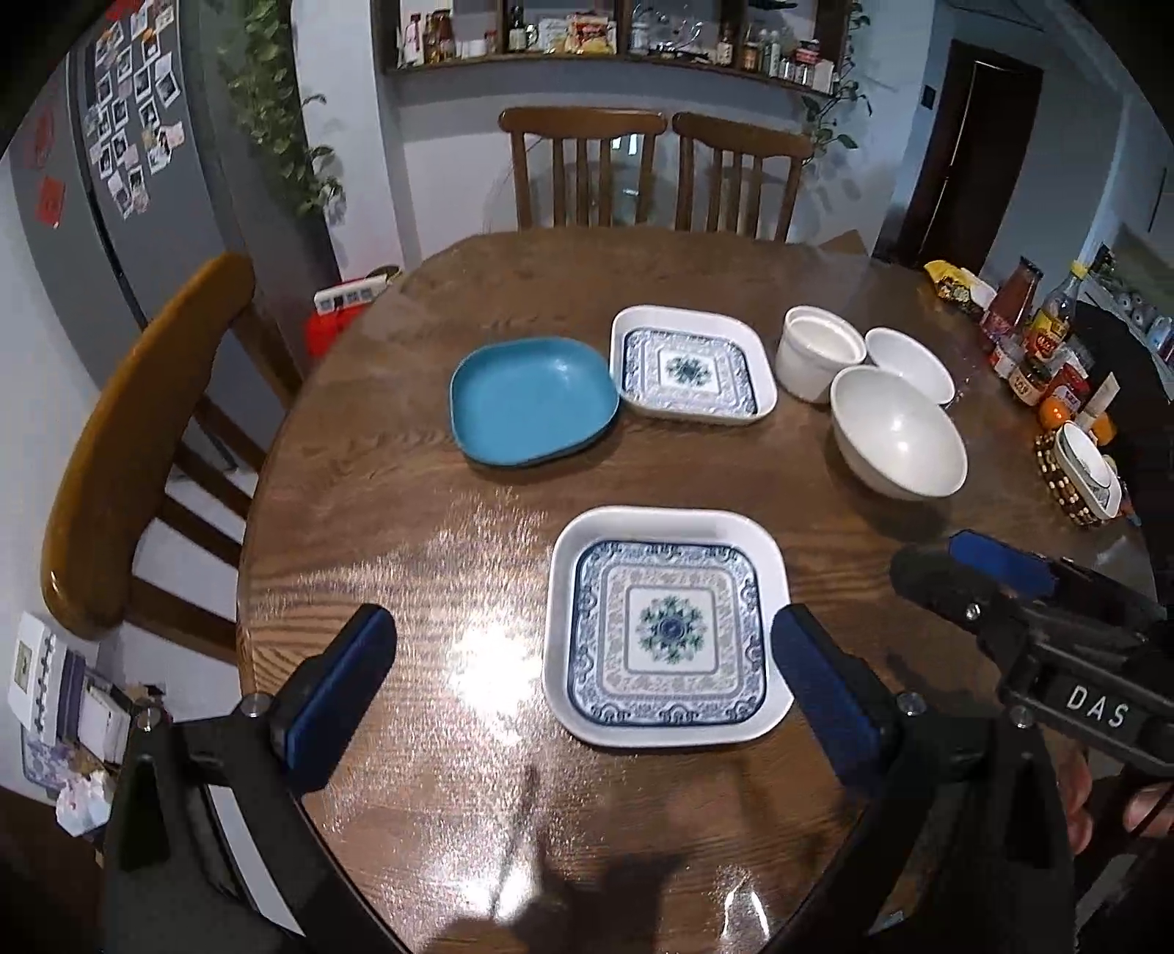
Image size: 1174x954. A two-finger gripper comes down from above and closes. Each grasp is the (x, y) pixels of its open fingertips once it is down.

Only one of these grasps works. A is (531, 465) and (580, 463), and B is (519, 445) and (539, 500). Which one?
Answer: B

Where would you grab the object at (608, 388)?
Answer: [[550, 446], [561, 484]]

